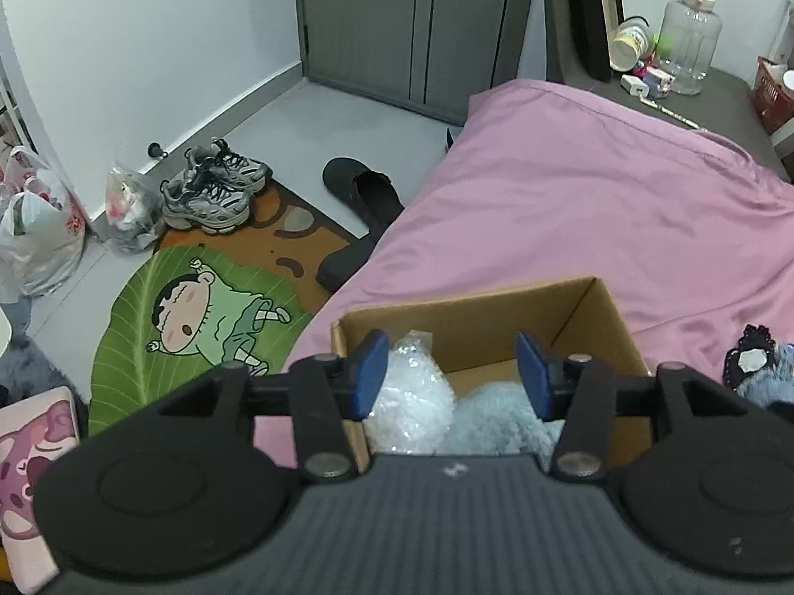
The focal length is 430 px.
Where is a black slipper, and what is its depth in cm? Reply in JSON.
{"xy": [364, 189], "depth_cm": 101.8}
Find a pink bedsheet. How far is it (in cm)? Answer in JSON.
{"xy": [556, 182], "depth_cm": 43.4}
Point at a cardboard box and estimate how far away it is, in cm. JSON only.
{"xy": [568, 314], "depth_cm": 27.5}
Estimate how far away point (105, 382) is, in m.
0.646
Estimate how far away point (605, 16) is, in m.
0.660
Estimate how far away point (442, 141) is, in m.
1.290
